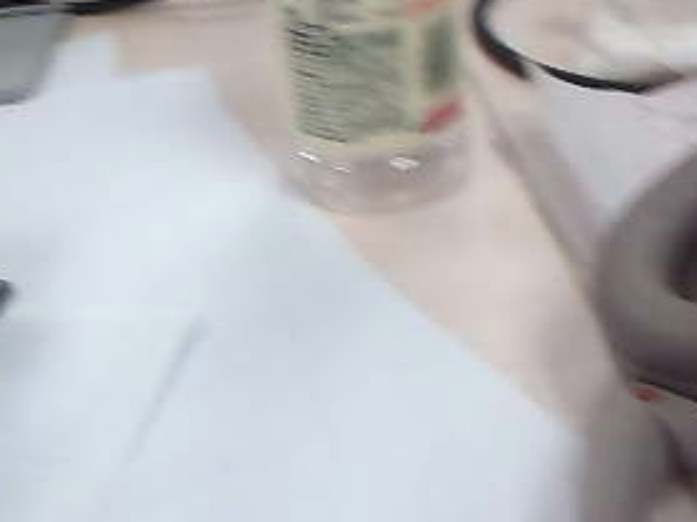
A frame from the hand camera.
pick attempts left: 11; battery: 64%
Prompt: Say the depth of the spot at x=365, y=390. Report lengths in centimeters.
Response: 31.9

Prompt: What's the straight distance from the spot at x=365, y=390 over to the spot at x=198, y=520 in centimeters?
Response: 6.2

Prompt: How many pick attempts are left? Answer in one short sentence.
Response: There are 11 pick attempts left.

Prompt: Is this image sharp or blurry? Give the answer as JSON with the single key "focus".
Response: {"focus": "blurry"}

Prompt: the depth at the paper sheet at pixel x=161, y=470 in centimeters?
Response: 29.9

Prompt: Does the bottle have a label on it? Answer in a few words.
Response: Yes, it has a label.

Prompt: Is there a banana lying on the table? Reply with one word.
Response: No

